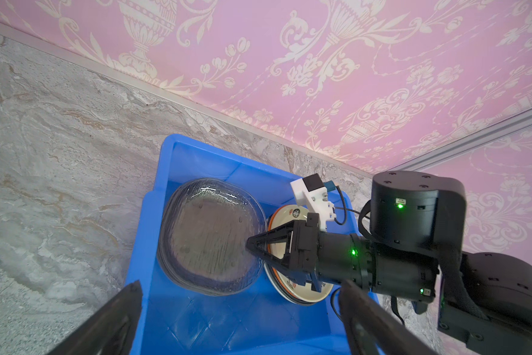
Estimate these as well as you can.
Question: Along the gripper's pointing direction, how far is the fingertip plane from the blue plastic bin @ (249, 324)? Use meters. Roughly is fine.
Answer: Around 0.11 m to go.

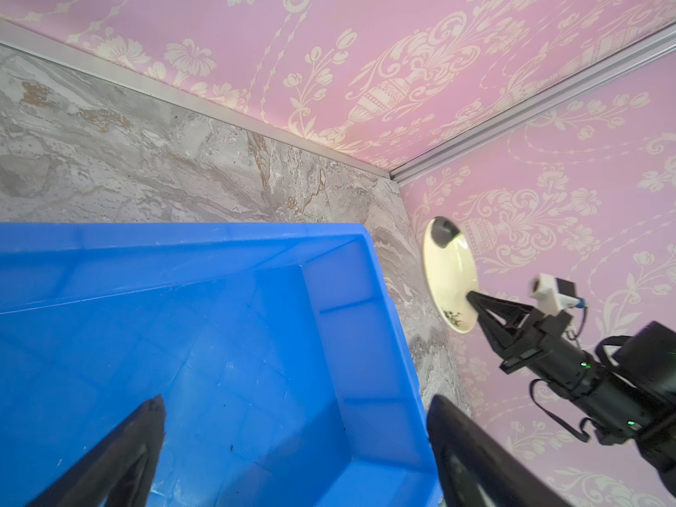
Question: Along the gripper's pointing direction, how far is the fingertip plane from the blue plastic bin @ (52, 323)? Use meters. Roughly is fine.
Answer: Around 0.07 m to go.

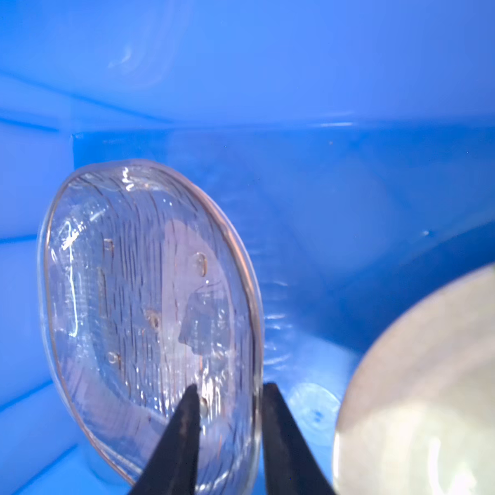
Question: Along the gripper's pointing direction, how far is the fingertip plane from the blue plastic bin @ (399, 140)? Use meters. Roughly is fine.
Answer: Around 0.03 m to go.

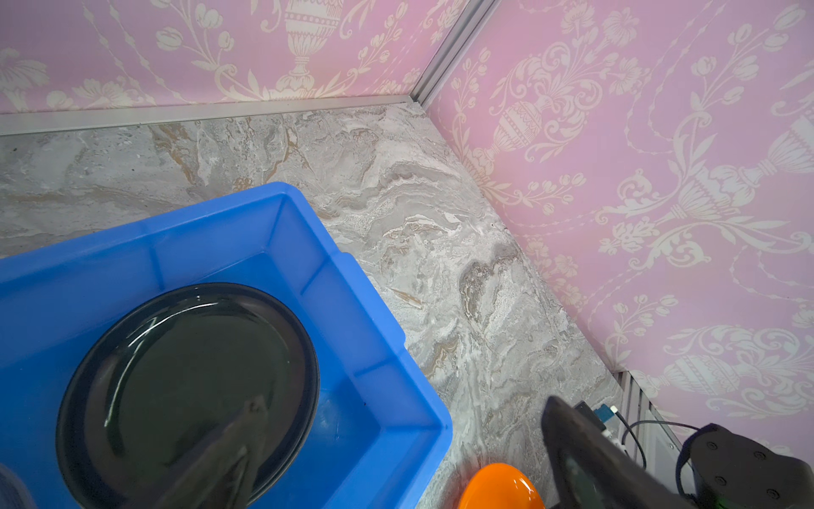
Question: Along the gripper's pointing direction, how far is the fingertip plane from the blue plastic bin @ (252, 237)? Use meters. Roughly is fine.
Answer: Around 0.18 m to go.

